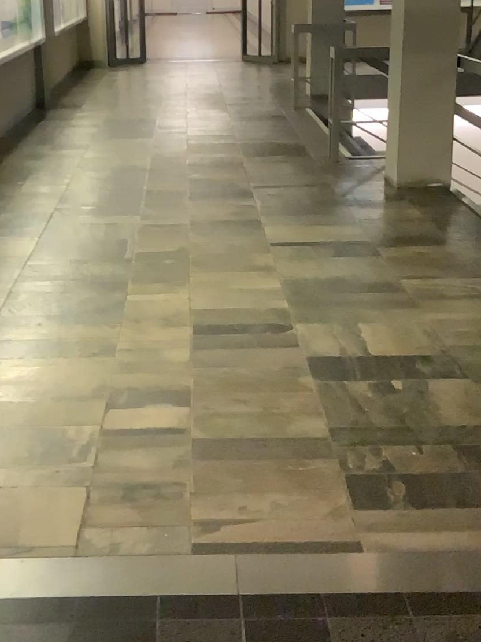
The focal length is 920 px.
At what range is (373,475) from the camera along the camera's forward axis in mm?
2865

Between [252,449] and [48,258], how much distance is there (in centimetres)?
224

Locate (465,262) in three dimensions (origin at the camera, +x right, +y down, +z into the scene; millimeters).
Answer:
(1146, -301, 4803)

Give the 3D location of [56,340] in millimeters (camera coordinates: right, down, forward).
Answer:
(-762, 84, 3833)

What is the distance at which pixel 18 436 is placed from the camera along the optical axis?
3.07 metres

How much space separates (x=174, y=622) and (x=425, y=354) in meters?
1.82

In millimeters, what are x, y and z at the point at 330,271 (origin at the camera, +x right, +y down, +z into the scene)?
(450, -250, 4669)

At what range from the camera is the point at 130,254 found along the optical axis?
4913 millimetres

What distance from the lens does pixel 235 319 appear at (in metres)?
4.07

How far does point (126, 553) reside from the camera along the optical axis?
249 cm

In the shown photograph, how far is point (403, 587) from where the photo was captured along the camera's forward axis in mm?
2379

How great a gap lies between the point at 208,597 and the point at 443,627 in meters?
0.55

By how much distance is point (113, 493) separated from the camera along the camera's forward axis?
277 centimetres

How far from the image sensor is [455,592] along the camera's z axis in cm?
236

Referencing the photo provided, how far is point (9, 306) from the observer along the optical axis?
13.8 ft
